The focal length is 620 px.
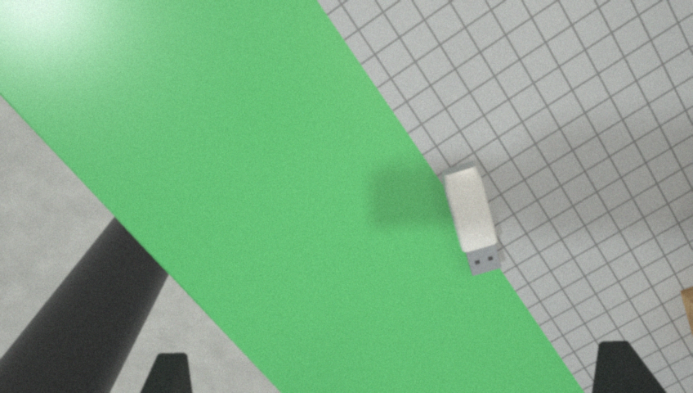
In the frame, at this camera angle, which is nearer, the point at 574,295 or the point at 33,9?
the point at 33,9

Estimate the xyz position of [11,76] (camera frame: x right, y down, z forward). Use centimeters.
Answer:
(-12.0, -4.3, 22.3)

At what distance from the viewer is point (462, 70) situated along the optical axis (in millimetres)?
223

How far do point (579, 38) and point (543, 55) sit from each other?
0.01 meters

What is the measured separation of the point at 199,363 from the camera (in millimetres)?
1338

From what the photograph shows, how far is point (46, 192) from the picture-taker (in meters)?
1.18

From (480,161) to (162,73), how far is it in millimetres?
122

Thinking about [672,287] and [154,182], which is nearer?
[154,182]

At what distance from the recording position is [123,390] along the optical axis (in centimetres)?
136.3

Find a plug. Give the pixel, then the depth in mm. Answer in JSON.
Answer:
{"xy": [471, 217], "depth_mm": 237}

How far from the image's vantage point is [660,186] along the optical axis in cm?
24.2

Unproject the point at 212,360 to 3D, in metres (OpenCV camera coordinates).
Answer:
(-0.287, 0.352, 1.336)

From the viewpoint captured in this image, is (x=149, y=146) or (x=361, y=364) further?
(x=361, y=364)

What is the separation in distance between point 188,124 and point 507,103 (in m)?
0.12

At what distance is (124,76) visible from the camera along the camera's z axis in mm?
223

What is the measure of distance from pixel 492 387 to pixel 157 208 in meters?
0.17

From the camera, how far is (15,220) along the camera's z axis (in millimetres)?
1205

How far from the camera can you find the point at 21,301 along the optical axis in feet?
4.18
